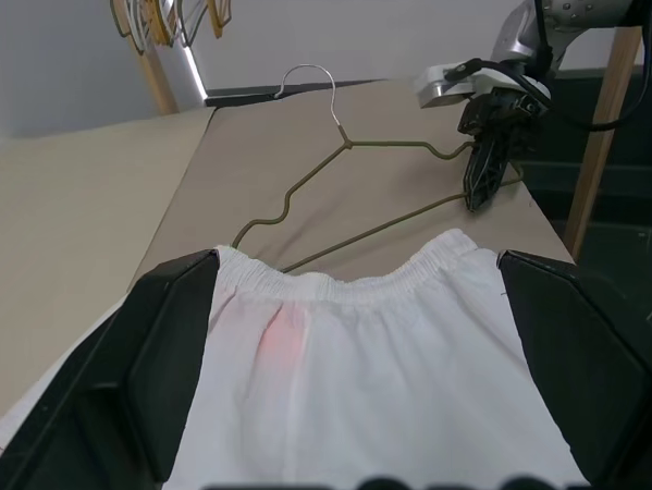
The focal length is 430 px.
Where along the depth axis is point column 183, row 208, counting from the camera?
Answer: approximately 524 millimeters
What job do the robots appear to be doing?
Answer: Putting a garment on a hanger
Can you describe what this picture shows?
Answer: A white garment with a gathered top edge is in the foreground, between two black gripper fingers. Behind it, another robot arm's gripper is at an olive-colored hanger over a beige surface. More hangers are visible at the top left.
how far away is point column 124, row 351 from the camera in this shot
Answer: approximately 63 millimeters
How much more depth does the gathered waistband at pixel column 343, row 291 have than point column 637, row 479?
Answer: approximately 285 millimeters
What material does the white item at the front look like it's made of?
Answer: It looks like it is made of soft fabric.
